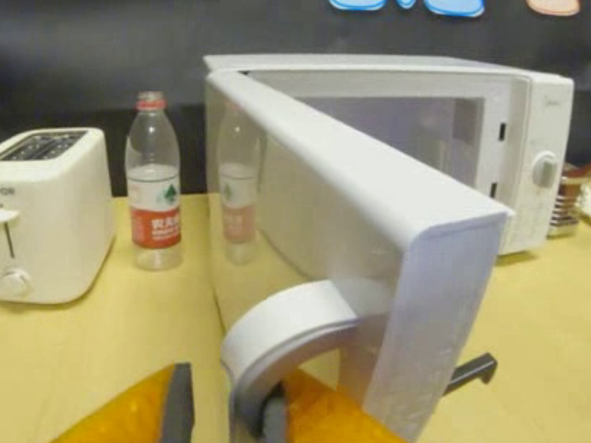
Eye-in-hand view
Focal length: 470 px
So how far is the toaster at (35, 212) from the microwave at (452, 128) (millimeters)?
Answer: roughly 508 millimeters
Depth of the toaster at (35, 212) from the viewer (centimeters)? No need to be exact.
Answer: I'd say 41 centimeters.
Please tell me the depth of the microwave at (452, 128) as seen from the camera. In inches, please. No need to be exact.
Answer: About 22 inches.
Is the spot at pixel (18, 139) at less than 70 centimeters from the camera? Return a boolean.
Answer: true
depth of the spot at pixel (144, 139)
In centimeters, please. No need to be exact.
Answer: Approximately 52 centimeters.
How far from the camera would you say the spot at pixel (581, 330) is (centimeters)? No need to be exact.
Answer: 44 centimeters.
